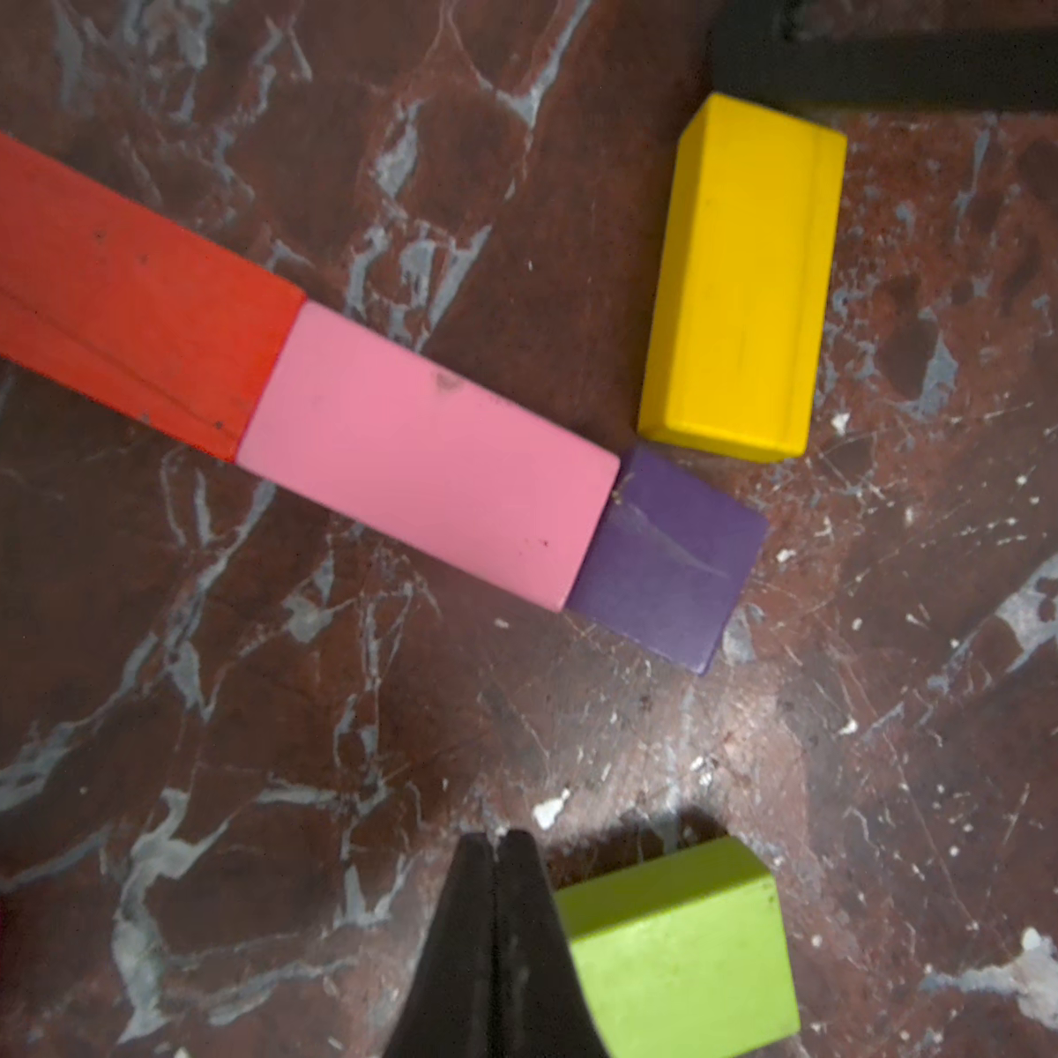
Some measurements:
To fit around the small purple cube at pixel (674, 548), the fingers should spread 0.029 m.
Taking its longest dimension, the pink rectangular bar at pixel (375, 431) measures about 0.060 m.
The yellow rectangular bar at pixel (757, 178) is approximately 0.032 m in width.
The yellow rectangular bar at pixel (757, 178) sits 0.111 m from the camera.
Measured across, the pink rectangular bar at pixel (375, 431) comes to 0.028 m.
